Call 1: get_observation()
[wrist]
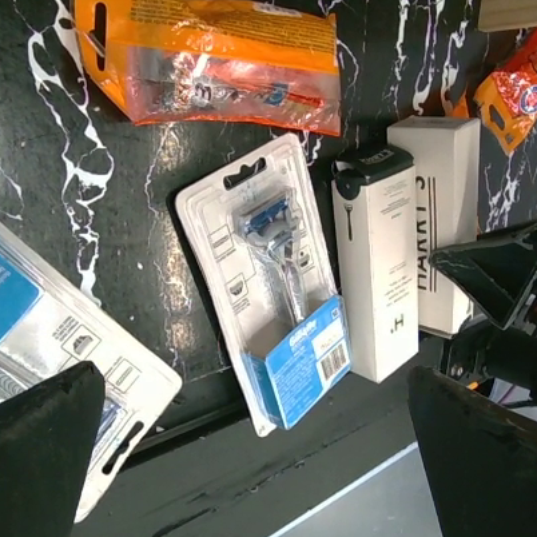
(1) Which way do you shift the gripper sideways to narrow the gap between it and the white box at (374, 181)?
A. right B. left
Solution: A.
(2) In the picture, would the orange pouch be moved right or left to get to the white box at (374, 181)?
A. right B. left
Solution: A.
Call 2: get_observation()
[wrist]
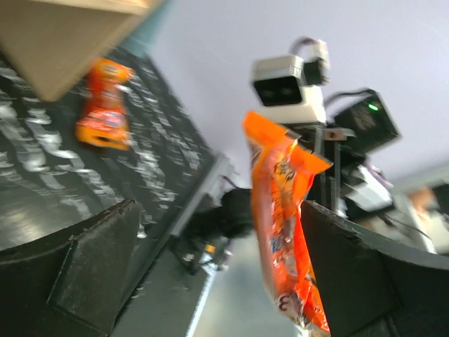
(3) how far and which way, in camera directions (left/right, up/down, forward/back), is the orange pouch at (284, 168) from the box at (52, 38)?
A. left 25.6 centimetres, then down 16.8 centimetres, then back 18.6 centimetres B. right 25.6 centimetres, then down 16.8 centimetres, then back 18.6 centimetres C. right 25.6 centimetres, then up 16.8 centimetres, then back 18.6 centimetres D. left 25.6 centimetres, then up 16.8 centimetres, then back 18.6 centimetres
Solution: B.
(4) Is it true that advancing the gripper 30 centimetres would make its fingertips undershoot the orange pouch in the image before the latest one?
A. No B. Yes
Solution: A.
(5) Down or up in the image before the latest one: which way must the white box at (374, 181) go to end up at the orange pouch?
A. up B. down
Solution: A.
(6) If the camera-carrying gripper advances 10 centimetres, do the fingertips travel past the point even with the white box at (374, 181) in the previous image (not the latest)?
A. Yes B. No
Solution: B.
